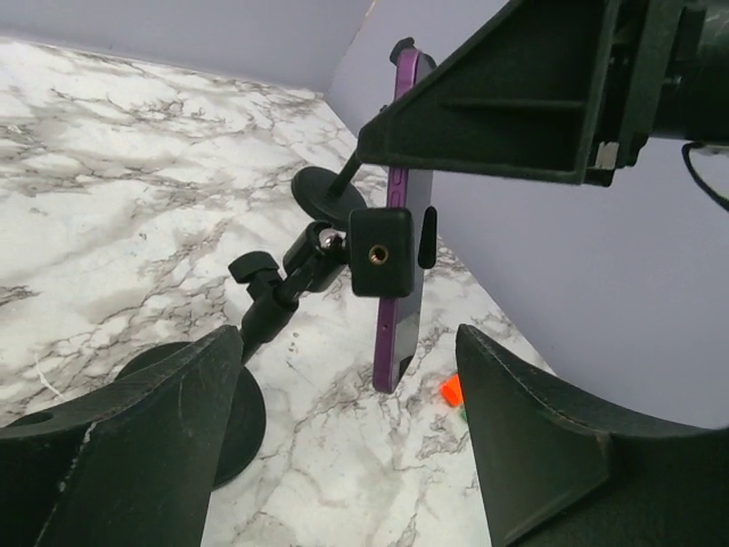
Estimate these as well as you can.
Q1. Length of the straight line joining the spot at pixel (193, 22) and the spot at pixel (335, 374)? In millimeters, please. Return JSON.
A1. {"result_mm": 514}

Q2. the spot at pixel (193, 22) further than 1000 mm from cam
Return JSON.
A2. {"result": false}

Q3. checking depth order, the spot at pixel (51, 82) or the spot at pixel (93, 451) nearer the camera? Return JSON.
A3. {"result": "spot at pixel (93, 451)"}

Q4. Which is farther away in this picture, the spot at pixel (393, 184) or the spot at pixel (335, 374)? Return JSON.
A4. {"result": "spot at pixel (335, 374)"}

Q5. Which is further off, the spot at pixel (43, 399) or the spot at pixel (390, 351)? Return JSON.
A5. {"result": "spot at pixel (43, 399)"}

Q6. how far is the spot at pixel (393, 184) from the spot at pixel (93, 451) in real life
In millimeters, please. Return JSON.
A6. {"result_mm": 137}

